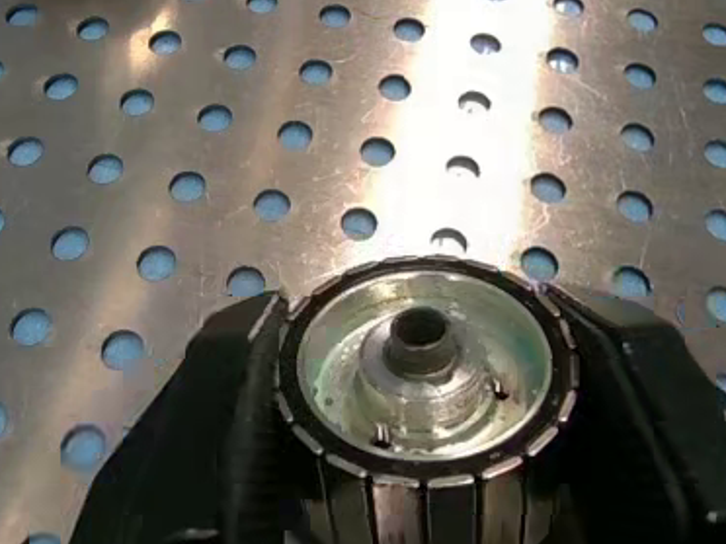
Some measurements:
Report the depth value at the metal roller near (x=424, y=408).
Answer:
From the viewpoint of this photo, the metal roller near (x=424, y=408) is 9.2 cm away.
What's the camera depth reading for point (x=682, y=513)?
Answer:
The distance between the camera and point (x=682, y=513) comes out to 6.7 cm.
Tell me: point (x=494, y=38) or point (x=159, y=291), which is nearer the camera?
Answer:
Of point (x=494, y=38) and point (x=159, y=291), the one in front from the camera's view is point (x=159, y=291).
Find out if point (x=617, y=381) is farther than 4 cm from the camera
Reply YES or NO.
Answer:
YES
